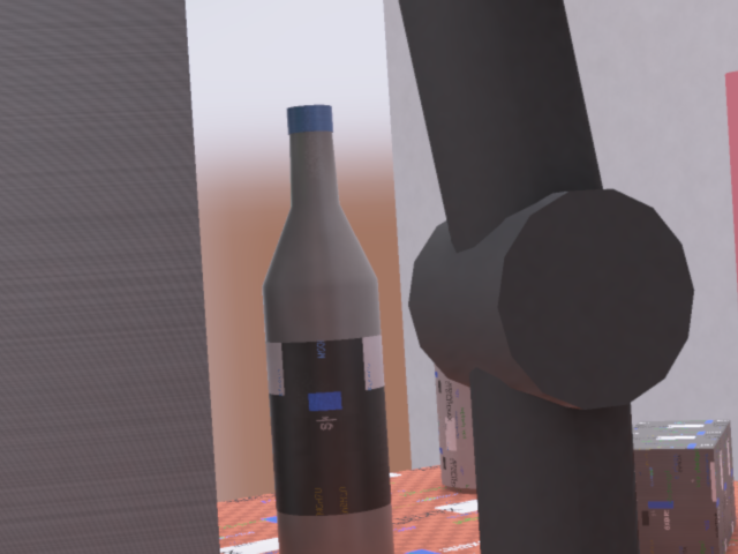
> Let me know whether pixel (367, 399) is farther from the camera than 0.5m.
yes
> Quick one: depth of the bottle located at (325, 364)?
about 0.879m
> Pixel (569, 537) or the box located at (684, 486), which one's closer?
pixel (569, 537)
